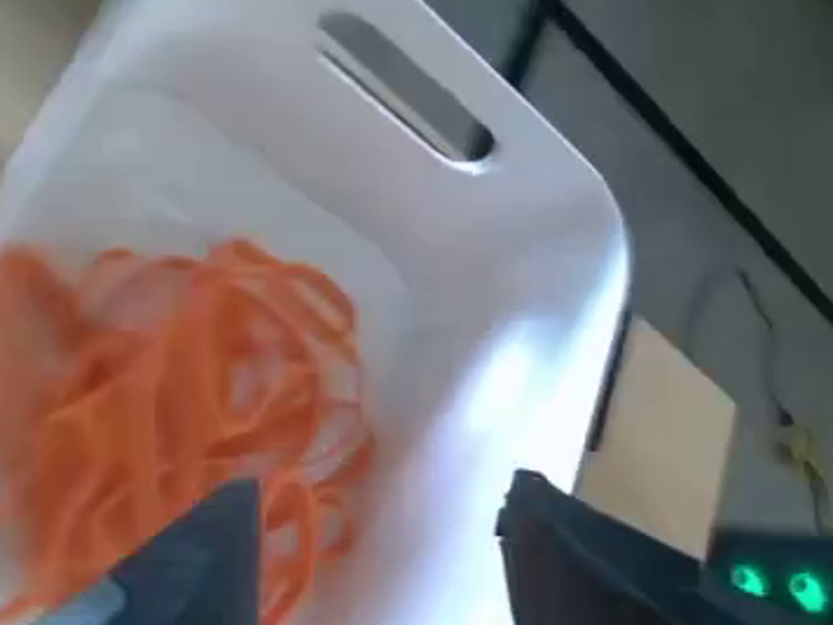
<question>What's the distance between the gripper's fingertips and the smooth white plastic tub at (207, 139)? In centimeters, please.</question>
<answer>Around 15.0 cm to the smooth white plastic tub.</answer>
